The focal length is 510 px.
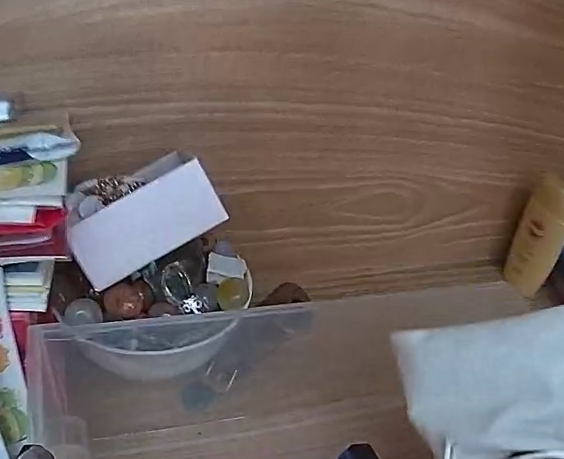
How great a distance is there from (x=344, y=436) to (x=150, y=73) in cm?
22.1

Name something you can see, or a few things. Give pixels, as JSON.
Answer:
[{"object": "clear plastic bin", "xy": [67, 360]}]

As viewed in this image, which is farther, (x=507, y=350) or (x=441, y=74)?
(x=441, y=74)

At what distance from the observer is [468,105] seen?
1.131 feet

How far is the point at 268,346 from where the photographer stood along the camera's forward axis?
23.6 centimetres

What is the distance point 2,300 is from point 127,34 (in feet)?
0.50

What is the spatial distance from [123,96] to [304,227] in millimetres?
150

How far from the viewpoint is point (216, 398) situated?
256mm

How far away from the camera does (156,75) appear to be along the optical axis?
26.3cm

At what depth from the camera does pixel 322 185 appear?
33.6 centimetres

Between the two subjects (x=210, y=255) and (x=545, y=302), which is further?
(x=545, y=302)

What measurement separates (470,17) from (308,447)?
29.0 centimetres

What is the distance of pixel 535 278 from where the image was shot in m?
0.39

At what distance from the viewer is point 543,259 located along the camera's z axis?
0.38 metres

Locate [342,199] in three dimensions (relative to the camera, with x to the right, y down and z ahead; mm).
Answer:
(41, -21, 348)

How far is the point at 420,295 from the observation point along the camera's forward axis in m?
0.25

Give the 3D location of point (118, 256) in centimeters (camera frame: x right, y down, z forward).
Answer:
(-7.5, 1.1, 22.3)

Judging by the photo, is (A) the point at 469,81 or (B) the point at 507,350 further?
(A) the point at 469,81
